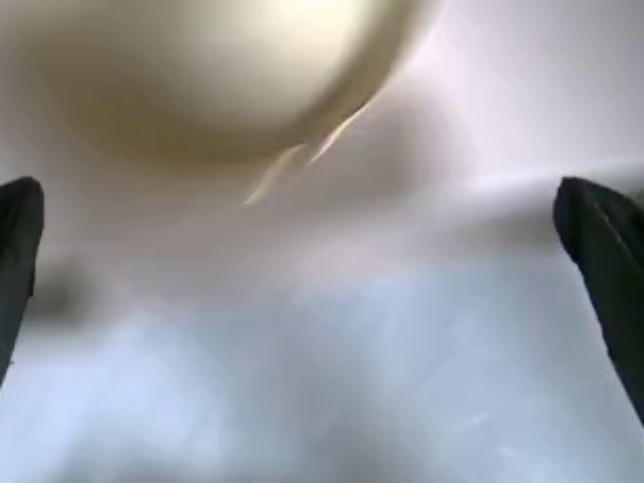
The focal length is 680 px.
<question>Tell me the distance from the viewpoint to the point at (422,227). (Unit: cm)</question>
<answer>Estimated at 23.8 centimetres.</answer>
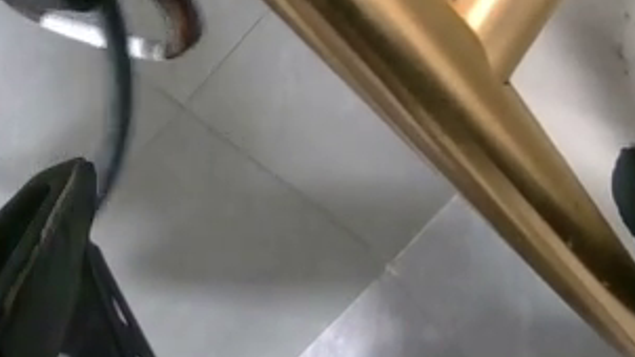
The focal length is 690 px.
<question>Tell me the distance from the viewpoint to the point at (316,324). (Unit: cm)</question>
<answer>Estimated at 88.1 centimetres.</answer>
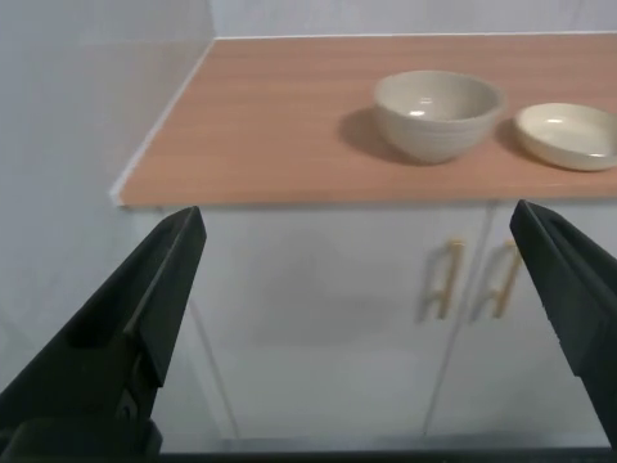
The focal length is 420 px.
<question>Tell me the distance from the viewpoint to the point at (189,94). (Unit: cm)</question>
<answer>Estimated at 66.9 centimetres.</answer>
